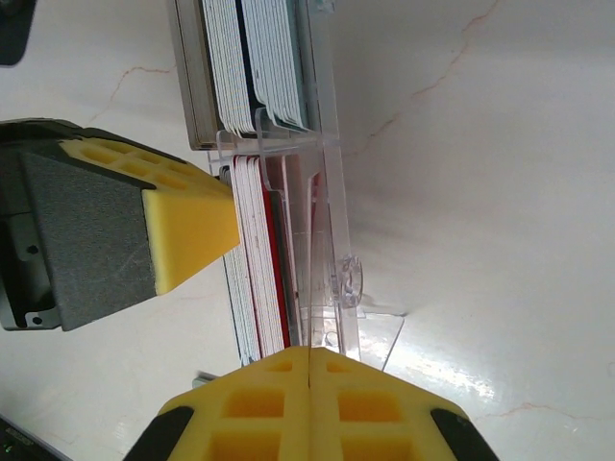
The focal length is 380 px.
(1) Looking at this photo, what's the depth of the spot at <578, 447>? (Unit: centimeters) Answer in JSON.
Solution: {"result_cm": 19.1}
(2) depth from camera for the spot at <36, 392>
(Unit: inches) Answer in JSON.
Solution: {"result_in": 16.5}
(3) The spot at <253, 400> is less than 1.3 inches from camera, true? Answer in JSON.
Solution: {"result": false}
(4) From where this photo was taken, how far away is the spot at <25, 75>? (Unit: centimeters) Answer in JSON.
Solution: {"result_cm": 30.4}
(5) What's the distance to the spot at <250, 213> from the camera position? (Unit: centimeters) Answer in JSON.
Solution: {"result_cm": 12.4}
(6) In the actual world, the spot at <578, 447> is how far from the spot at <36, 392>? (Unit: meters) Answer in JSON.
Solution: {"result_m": 0.501}
